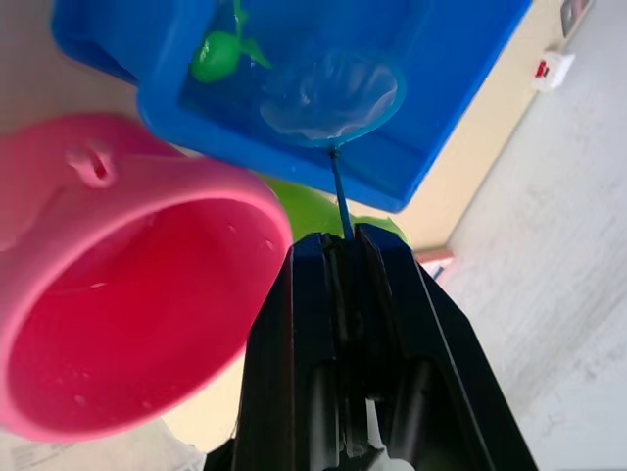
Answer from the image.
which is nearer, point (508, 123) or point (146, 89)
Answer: point (146, 89)
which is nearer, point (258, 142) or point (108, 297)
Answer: point (258, 142)
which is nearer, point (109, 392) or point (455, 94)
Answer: point (109, 392)
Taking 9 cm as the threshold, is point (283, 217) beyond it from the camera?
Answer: Yes.
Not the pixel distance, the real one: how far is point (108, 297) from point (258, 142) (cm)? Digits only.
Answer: 10.4
